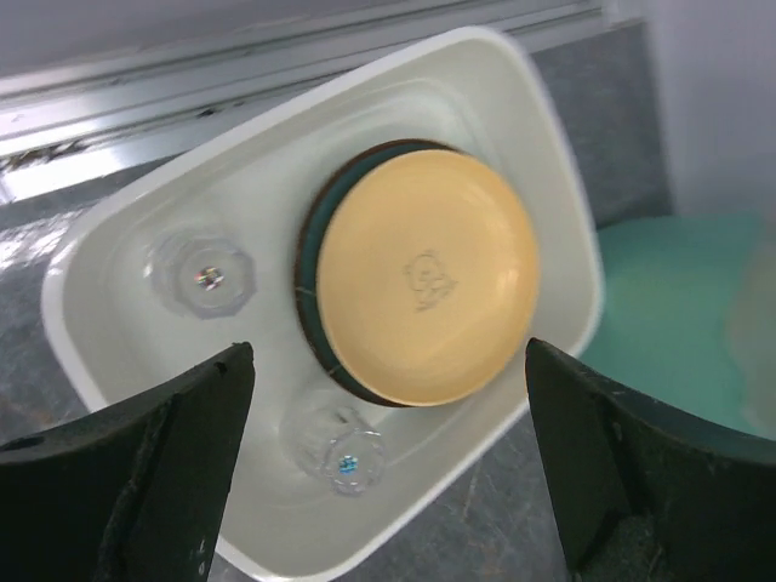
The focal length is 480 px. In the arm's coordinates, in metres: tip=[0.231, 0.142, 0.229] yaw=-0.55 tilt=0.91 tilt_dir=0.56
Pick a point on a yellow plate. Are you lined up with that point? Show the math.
Yellow plate: pixel (429, 257)
Spot straight below the gripper: (236, 299)
Error right in the picture ≈ 0.152 m
Error up in the picture ≈ 0.029 m
Picture right, in the arm's axes = (cos(yaw), sin(yaw)) = (cos(-0.55), sin(-0.55)) = (0.853, -0.523)
Picture up, in the arm's axes = (-sin(yaw), cos(yaw)) = (0.523, 0.853)
Move = error right × picture right + error up × picture up = 0.152 × (0.853, -0.523) + 0.029 × (0.523, 0.853) = (0.145, -0.055) m
New position = tip + move = (0.231, 0.142) + (0.145, -0.055) = (0.376, 0.087) m
Distance to move = √(0.145² + (-0.055)²) = 0.155 m
Lined up (within 0.02 m)? 0.155 ≥ 0.02, so no
